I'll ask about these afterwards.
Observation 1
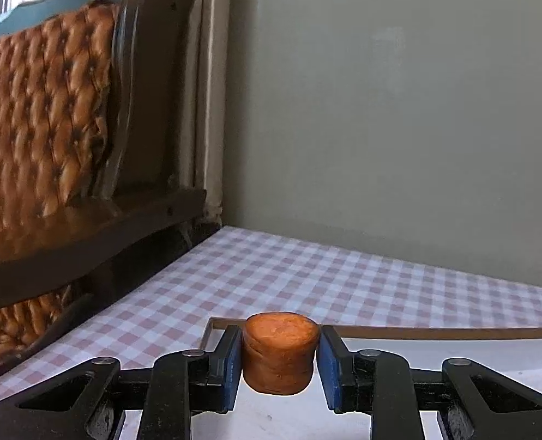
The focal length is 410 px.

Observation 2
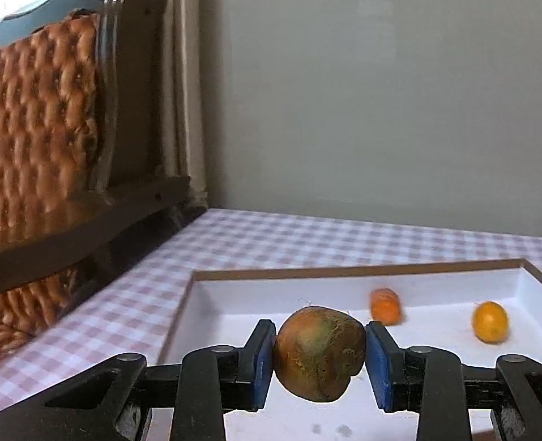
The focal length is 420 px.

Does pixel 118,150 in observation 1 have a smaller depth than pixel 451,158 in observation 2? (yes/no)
Yes.
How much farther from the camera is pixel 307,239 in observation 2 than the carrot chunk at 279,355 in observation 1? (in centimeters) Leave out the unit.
43.9
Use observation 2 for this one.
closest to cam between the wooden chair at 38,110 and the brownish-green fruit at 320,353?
brownish-green fruit
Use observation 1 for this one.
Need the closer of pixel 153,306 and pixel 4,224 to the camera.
pixel 153,306
